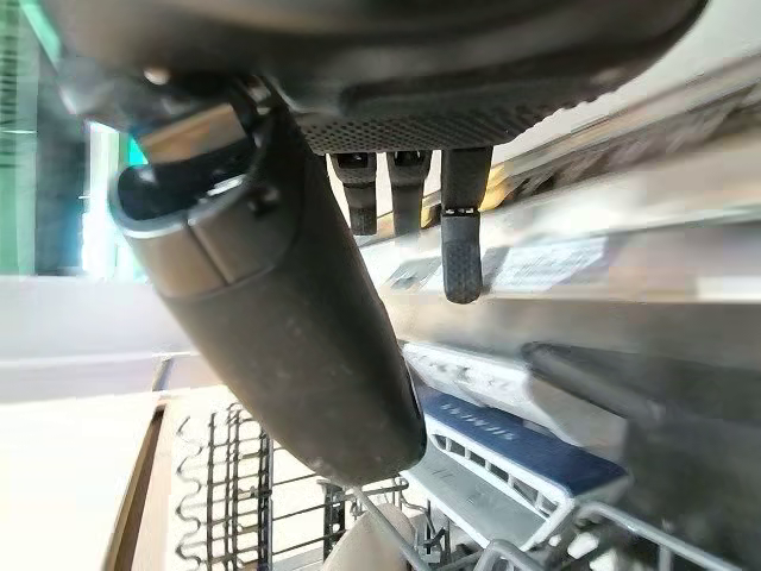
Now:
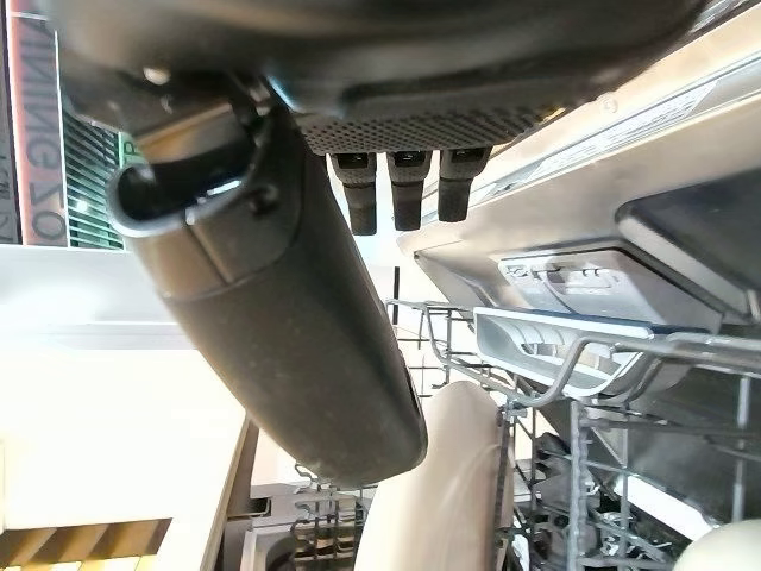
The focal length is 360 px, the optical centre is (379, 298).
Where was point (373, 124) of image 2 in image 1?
on the gripper
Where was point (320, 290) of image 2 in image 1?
on the gripper
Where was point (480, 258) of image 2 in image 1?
hidden
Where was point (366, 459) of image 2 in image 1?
on the gripper
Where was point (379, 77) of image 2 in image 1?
on the gripper
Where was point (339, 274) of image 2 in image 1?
on the gripper
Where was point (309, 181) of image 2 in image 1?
on the gripper
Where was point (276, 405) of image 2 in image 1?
on the gripper
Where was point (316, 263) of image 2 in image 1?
on the gripper
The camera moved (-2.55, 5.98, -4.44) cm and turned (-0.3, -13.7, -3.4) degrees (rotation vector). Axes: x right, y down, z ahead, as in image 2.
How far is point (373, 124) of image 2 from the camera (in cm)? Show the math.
Match in image 1: it moves with the camera, so can't triangulate
Estimated depth ≈ 6.8 cm
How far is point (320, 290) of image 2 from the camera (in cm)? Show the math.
Match in image 1: it moves with the camera, so can't triangulate
Estimated depth ≈ 6.5 cm
